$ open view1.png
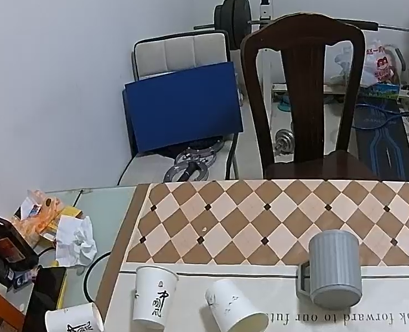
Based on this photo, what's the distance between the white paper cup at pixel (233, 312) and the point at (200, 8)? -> It comes to 212.6 centimeters.
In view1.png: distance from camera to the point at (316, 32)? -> Around 101.9 centimeters.
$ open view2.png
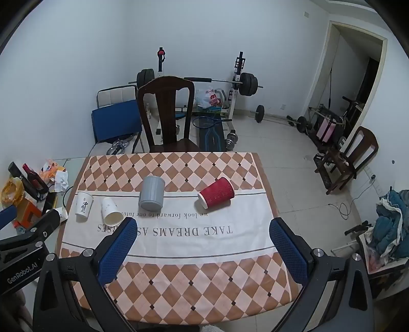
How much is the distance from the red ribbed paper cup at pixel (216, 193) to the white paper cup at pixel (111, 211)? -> I'd say 35.8 centimeters.
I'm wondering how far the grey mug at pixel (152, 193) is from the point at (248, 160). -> About 46.6 centimeters, straight-line.
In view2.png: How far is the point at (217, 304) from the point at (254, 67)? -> They're about 255.5 centimeters apart.
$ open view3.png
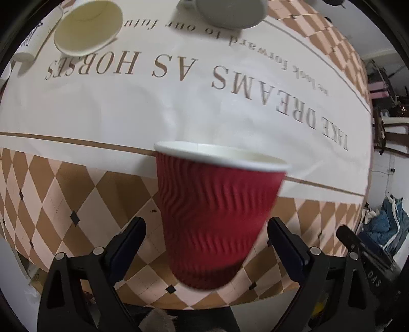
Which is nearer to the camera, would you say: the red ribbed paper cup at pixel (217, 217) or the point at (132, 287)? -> It looks like the red ribbed paper cup at pixel (217, 217) is nearer.
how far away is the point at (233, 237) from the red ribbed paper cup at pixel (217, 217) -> Close to 1.8 centimeters.
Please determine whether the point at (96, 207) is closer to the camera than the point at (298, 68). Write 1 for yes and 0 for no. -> 1
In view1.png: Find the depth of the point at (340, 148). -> Looks like 126.5 centimeters.
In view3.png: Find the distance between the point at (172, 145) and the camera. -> Its depth is about 13.6 centimeters.
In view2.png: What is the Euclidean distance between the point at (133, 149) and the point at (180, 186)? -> Somewhere around 77.2 centimeters.
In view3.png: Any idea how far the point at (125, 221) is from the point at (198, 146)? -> I'd say 10.4 centimeters.
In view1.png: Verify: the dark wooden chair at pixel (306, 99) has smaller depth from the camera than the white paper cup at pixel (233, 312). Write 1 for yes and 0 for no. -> 0
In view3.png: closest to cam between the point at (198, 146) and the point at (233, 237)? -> Pretty sure it's the point at (233, 237).
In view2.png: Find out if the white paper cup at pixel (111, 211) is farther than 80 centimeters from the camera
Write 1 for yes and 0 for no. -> 0
